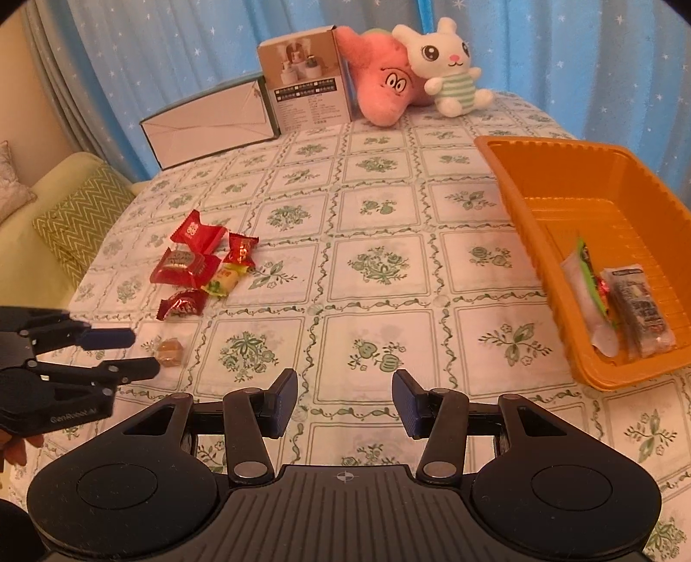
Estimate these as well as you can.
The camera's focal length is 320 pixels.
more distant of the surface at (324, 228) / the surface at (110, 86) = The surface at (110, 86).
more distant of the surface at (198, 319) / the surface at (274, 65) = The surface at (274, 65).
more distant of the surface at (385, 411) / the surface at (260, 184) = The surface at (260, 184).
the surface at (84, 413) depth (from camera) = 140 mm.
